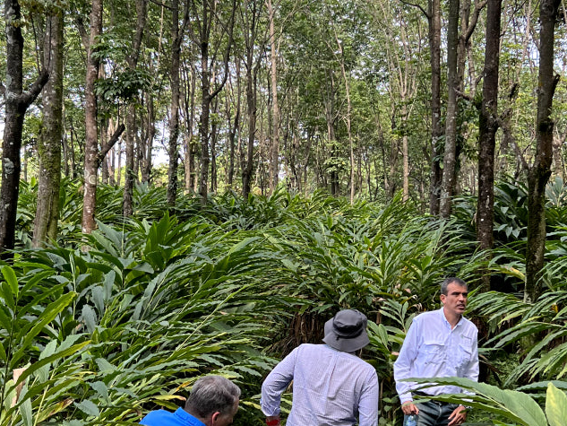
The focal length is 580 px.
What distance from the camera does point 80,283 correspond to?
14.6 feet

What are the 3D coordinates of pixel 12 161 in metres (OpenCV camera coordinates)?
(-2.53, -0.47, 5.51)

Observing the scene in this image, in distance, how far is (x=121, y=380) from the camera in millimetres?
3097

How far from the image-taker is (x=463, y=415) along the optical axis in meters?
3.42

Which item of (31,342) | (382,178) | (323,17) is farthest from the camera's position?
(382,178)

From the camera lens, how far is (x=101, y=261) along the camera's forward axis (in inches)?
198

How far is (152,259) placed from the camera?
500 centimetres

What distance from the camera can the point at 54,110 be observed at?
6.03 m

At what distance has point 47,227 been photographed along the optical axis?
20.2 feet

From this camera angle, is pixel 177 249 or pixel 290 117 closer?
pixel 177 249

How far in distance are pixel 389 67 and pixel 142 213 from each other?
1847 centimetres

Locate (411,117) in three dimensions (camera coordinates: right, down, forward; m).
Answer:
(5.03, -3.69, 22.84)

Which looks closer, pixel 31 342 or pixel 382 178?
pixel 31 342

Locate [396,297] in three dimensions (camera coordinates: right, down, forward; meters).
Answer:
(1.15, 0.87, 5.85)

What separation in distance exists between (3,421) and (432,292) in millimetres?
4476

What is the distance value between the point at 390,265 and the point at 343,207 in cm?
822

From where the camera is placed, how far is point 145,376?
342 centimetres

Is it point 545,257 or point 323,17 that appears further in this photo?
point 323,17

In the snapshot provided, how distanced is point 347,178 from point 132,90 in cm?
2424

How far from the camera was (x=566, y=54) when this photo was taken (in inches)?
876

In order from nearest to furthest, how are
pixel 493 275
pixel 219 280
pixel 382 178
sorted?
pixel 219 280, pixel 493 275, pixel 382 178

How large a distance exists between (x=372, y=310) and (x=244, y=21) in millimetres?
15004

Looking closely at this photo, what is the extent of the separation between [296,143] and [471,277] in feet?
84.3
